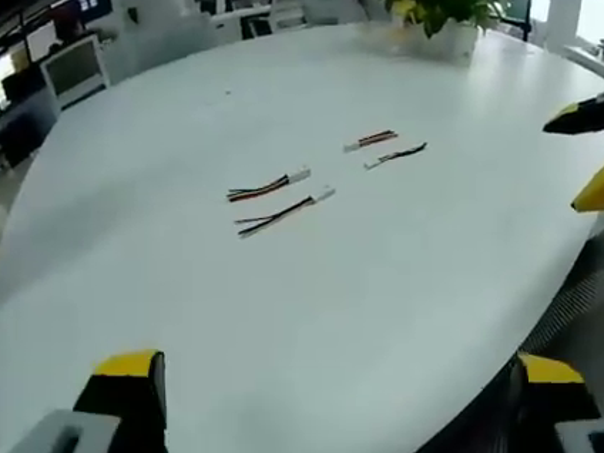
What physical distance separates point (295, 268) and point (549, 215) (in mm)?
267

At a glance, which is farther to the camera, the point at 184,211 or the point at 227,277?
the point at 184,211

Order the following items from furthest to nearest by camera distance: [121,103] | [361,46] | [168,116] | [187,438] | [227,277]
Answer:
[361,46] → [121,103] → [168,116] → [227,277] → [187,438]

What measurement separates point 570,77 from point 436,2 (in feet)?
2.257

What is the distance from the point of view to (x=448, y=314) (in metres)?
0.188

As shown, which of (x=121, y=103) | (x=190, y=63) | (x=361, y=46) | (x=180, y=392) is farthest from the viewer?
(x=190, y=63)

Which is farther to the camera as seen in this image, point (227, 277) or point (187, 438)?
point (227, 277)

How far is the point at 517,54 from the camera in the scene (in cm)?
82.9

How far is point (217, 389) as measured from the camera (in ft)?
0.560

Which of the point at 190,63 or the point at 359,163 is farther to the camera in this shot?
the point at 190,63

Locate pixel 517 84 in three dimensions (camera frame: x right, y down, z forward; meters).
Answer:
(0.517, -0.352, 0.531)

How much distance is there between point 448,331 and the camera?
7.06 inches

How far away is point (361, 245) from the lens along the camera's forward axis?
243 millimetres

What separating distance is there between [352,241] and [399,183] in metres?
0.095

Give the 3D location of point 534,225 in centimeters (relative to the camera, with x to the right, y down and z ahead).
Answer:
(22.9, 0.1, 23.1)

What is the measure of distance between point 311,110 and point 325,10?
8.316 ft

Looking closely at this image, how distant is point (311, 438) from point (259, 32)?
367.3 centimetres

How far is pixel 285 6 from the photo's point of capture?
8.267ft

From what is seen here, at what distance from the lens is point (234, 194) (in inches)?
12.13

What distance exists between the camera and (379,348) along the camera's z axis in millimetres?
180

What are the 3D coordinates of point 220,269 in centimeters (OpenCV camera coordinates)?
(-6.9, 3.6, 24.1)

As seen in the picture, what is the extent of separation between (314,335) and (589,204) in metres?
0.207

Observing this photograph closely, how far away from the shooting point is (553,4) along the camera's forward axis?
2.505m
